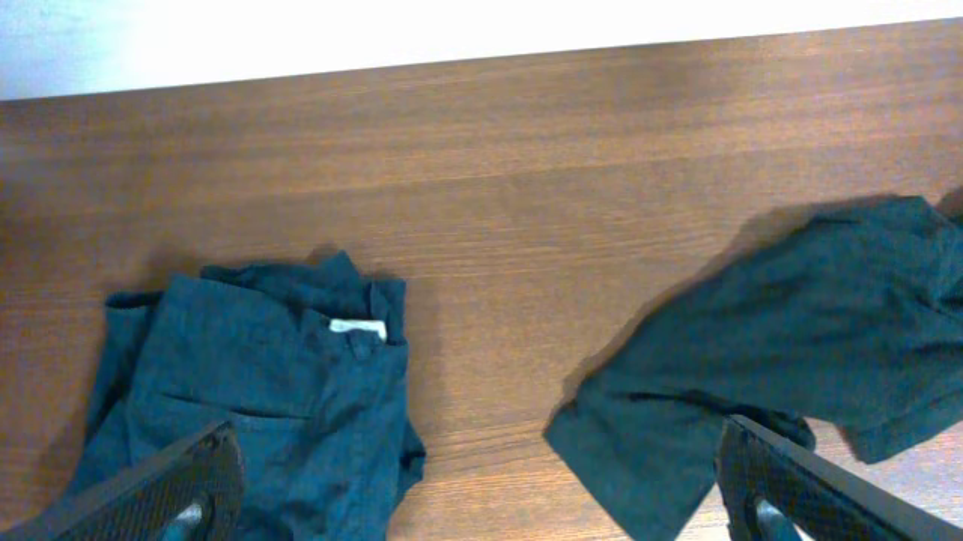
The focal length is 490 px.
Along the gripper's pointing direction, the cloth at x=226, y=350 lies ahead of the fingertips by 257 mm.
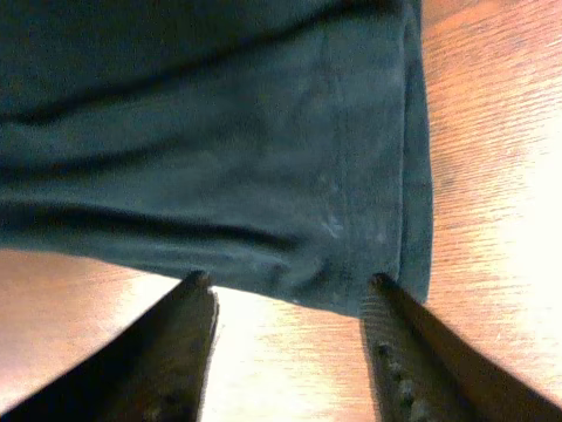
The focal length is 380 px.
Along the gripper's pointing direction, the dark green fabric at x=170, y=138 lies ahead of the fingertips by 95 mm.
